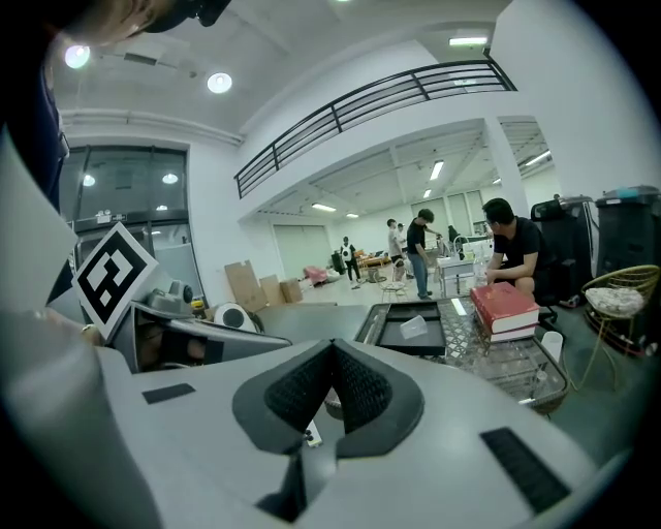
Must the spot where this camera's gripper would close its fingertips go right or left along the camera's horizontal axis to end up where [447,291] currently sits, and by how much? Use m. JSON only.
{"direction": "right", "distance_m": 1.719}

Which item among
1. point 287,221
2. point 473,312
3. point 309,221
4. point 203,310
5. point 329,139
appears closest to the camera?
point 473,312

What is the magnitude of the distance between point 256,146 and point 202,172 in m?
1.496

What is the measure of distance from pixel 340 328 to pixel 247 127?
5.349 metres

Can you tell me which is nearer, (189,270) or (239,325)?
(239,325)

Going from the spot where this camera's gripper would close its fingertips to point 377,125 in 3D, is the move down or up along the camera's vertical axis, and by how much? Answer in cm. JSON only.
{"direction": "up", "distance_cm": 206.2}

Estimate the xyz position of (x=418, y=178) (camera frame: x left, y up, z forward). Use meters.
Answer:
(-2.496, 2.437, 3.763)

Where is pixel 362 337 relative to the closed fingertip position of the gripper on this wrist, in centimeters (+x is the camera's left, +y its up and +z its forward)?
(-13.1, -24.2, 47.8)

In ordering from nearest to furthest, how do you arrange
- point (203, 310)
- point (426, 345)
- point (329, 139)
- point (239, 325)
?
point (426, 345)
point (239, 325)
point (329, 139)
point (203, 310)

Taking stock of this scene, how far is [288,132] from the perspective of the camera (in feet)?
8.602

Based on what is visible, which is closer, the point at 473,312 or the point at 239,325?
the point at 473,312

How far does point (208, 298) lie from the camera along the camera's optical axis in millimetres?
2853

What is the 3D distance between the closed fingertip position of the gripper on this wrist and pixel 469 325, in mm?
630

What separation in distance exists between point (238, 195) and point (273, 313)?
3.246 m

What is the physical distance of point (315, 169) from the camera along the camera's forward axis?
2.385m

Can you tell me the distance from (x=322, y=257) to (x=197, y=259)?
181.59 inches

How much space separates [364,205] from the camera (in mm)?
5563

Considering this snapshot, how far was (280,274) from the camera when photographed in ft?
15.339

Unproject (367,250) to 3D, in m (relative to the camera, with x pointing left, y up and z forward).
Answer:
(-1.567, 0.577, 6.627)

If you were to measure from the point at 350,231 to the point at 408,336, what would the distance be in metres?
6.381

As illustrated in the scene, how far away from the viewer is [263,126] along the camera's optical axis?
300.2cm

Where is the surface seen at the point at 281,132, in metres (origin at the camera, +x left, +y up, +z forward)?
(1.100, 2.915, 2.773)

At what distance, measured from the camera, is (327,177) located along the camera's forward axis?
9.886 ft

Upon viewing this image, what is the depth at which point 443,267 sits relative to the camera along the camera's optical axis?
1853 mm

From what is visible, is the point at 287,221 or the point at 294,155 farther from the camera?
the point at 287,221

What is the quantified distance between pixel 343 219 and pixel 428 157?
4.302 m

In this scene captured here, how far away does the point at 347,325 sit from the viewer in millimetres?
2087
